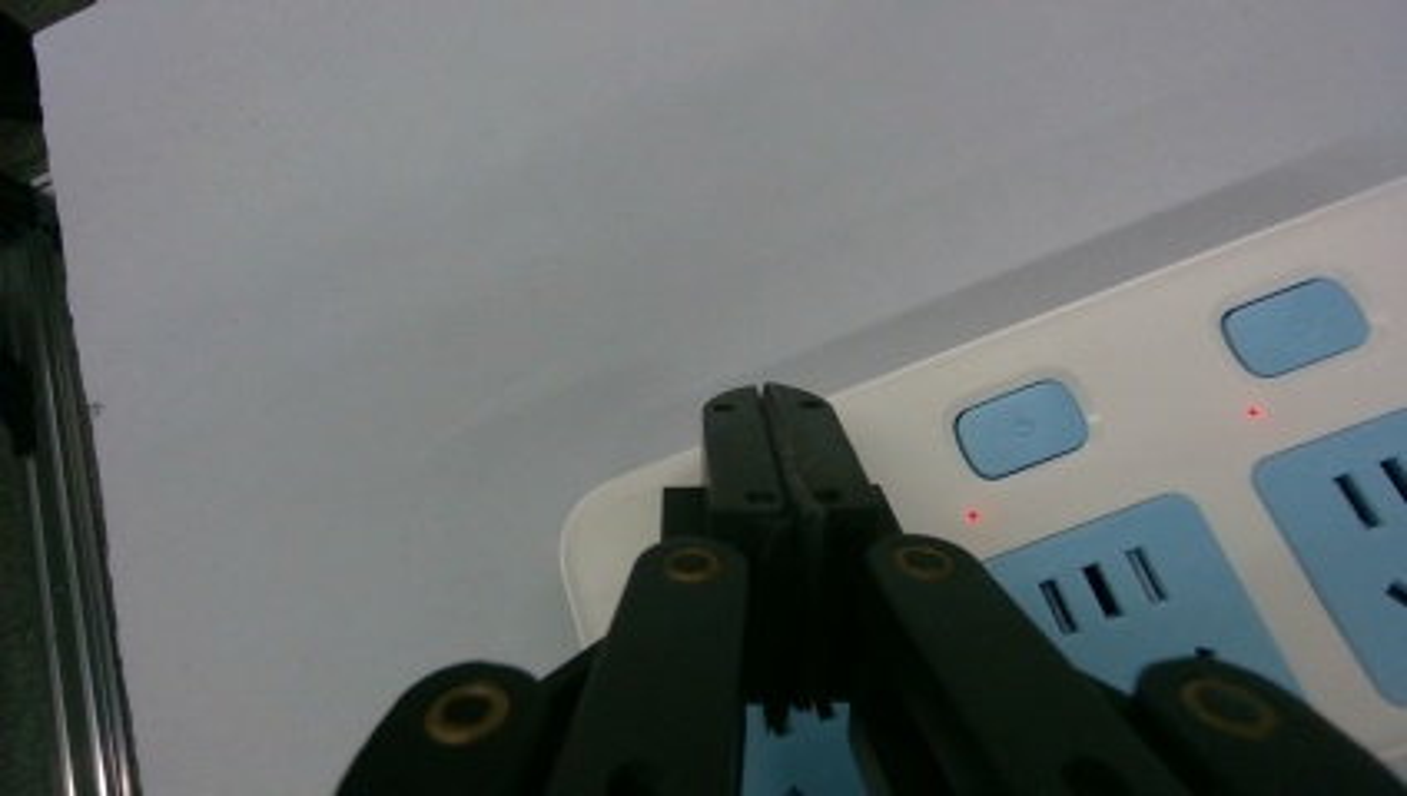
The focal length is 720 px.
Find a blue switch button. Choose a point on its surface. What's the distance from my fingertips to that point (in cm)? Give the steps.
Where the fingertips would meet: at (765, 446), depth ≈ 11.4 cm
Blue switch button: at (1020, 429), depth ≈ 10.7 cm
Forward = object depth − fingertip depth = 10.7 − 11.4 = -0.7 cm
Right of the fingertips ≈ 3.8 cm
Down from the fingertips ≈ -0.3 cm
Distance = √(forward² + right² + down²) = √((-0.7)² + 3.8² + (-0.3)²) = 3.9 cm
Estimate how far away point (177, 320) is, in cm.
17.6
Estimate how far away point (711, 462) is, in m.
0.09
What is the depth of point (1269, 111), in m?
0.14
